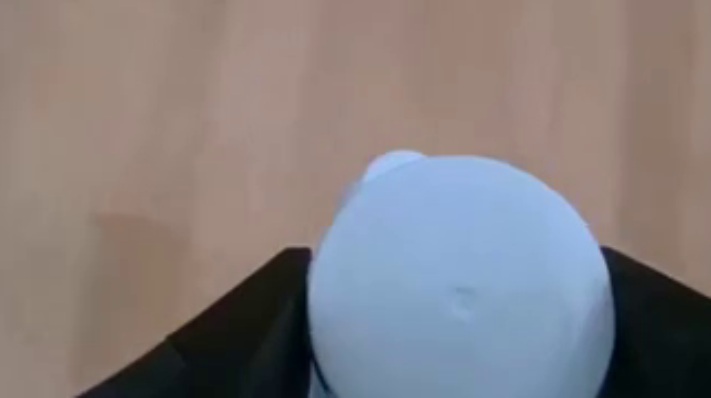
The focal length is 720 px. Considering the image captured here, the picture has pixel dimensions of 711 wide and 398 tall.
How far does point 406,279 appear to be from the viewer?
88 mm

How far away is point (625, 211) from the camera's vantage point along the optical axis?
1.377ft

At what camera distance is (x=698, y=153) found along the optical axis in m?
0.437

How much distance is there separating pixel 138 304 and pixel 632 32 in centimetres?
32.5

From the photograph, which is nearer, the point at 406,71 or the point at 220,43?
the point at 220,43

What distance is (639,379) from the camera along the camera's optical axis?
0.084 metres

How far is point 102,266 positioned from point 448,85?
0.663 feet

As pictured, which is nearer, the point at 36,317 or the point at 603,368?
the point at 603,368

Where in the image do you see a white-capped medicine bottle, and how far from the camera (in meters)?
(461, 308), 0.088 meters

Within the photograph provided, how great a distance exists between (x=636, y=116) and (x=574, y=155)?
5.2cm

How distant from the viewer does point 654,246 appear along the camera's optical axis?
0.424 metres

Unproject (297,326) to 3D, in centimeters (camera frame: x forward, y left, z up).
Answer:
(9.0, 0.7, -1.6)

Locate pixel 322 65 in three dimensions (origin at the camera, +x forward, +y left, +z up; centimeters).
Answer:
(37.4, 1.7, 7.1)

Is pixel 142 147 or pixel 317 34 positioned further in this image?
pixel 317 34

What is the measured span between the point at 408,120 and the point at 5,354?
225 millimetres

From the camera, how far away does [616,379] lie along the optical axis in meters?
0.090

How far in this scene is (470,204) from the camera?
0.091m

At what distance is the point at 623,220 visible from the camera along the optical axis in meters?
0.419
